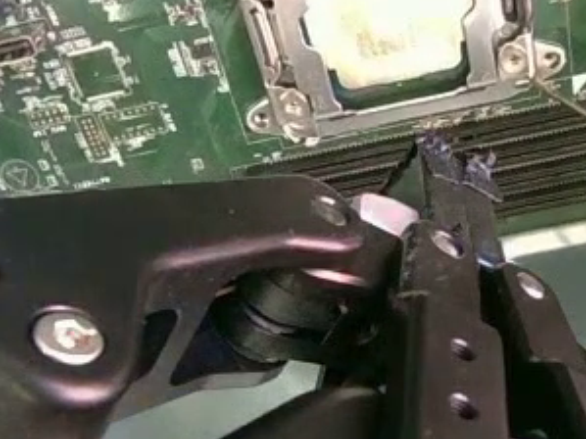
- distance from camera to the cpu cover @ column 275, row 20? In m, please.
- Maybe 0.230 m.
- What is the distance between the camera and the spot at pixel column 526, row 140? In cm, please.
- Somewhere near 25.0 cm.
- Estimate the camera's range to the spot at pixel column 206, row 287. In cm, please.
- It's 9.6 cm away.
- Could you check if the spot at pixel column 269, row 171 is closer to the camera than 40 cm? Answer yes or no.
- Yes.
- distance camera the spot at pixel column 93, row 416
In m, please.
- That's 0.070 m.
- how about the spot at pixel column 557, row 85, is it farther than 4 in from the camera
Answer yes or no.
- Yes.
